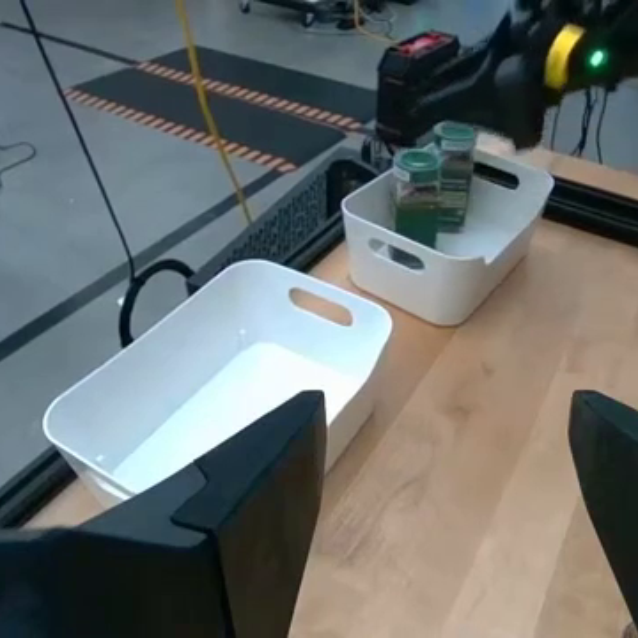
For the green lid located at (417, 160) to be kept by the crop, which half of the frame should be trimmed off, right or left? left
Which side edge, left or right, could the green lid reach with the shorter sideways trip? right
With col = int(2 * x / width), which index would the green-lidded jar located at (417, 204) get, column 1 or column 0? column 1
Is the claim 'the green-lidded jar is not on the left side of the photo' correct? yes
